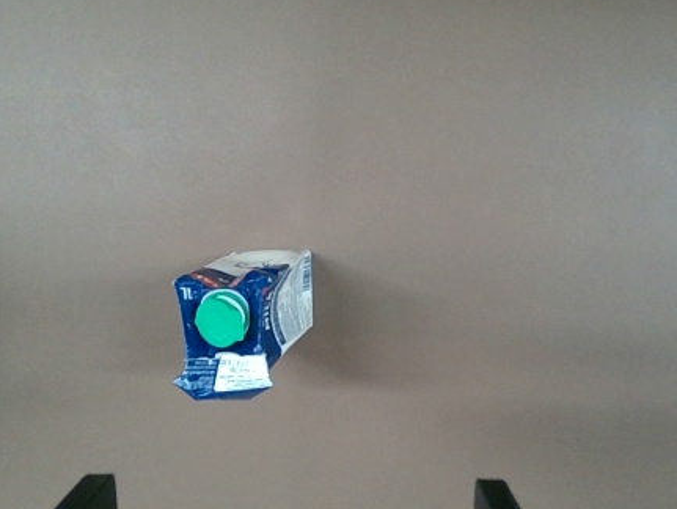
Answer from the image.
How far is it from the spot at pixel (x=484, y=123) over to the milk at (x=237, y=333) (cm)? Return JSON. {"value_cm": 30.1}
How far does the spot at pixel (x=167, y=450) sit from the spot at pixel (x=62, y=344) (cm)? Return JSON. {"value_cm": 14.3}
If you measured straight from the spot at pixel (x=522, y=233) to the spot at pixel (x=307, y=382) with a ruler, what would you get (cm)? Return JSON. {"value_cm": 23.9}
